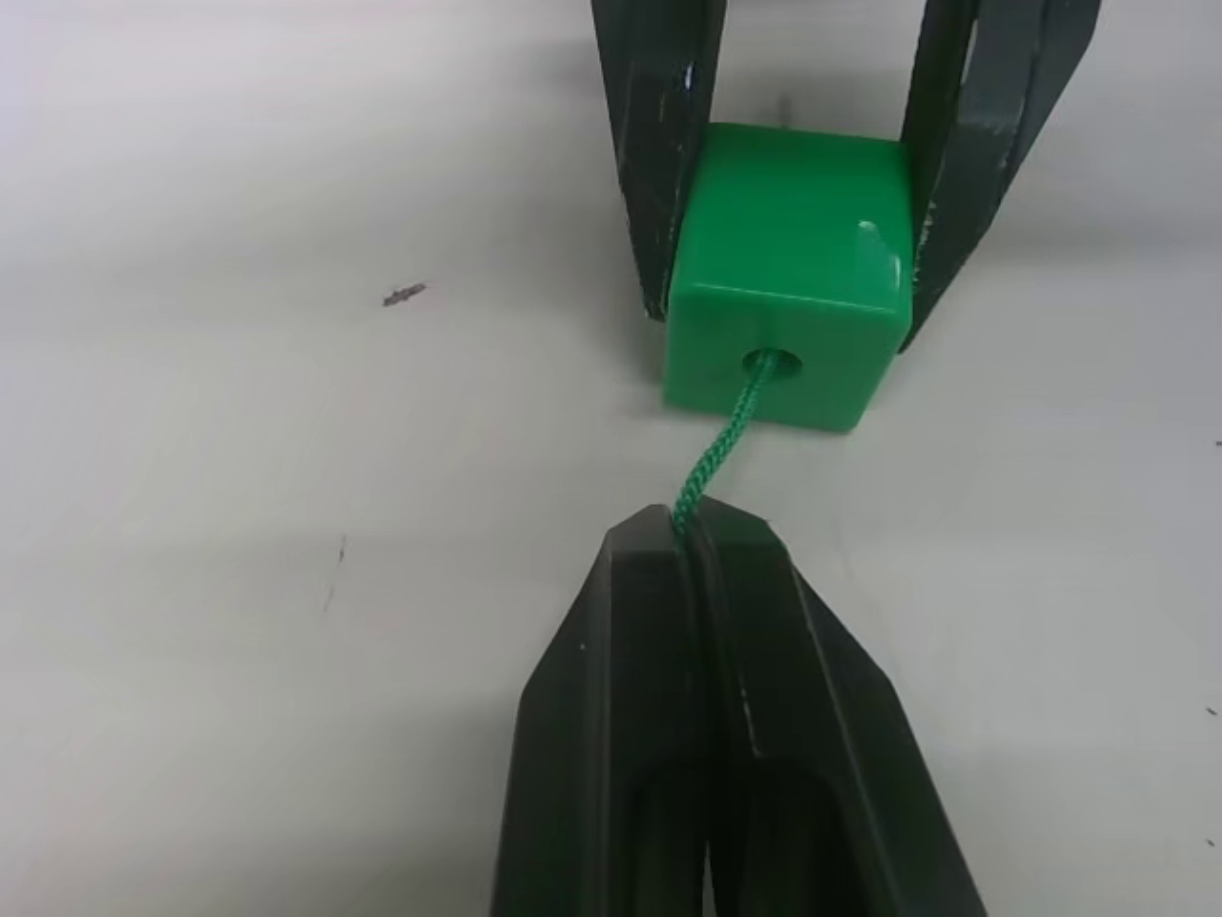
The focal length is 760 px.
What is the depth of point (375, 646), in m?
0.097
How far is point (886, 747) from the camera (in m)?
0.061
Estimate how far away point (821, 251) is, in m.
0.088
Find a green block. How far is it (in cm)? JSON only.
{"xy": [795, 239], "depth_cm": 8.9}
